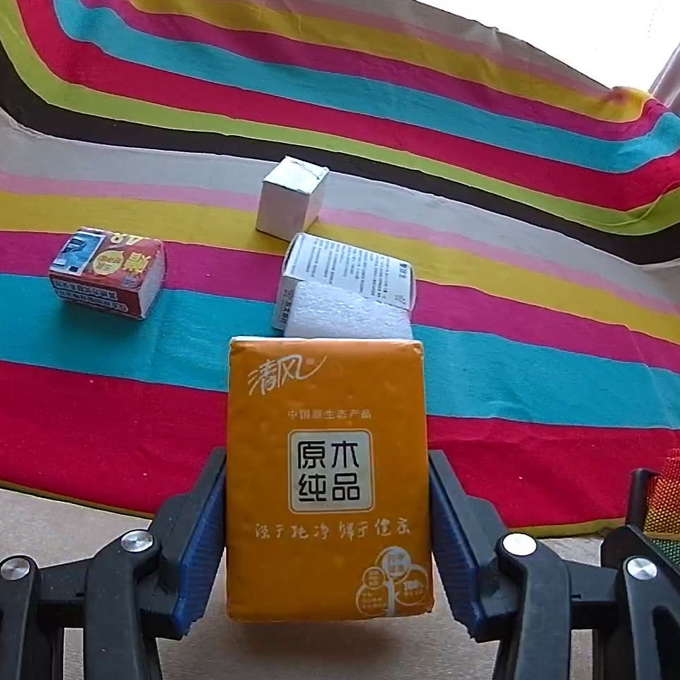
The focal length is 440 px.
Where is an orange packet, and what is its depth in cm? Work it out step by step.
Position in the image: (327, 428)
Opposite edges: (226, 479), (427, 479)
Size in pixels = 427 - 226 = 201 px
Physical size: about 4.7 cm
Depth = focal length * physical size / size in pixels = 440 * 4.7 / 201 = 10.3 cm
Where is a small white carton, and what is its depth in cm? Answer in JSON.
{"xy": [291, 194], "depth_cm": 25.4}
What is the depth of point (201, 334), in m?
0.219
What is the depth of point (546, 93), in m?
0.486
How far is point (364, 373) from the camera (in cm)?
10.6
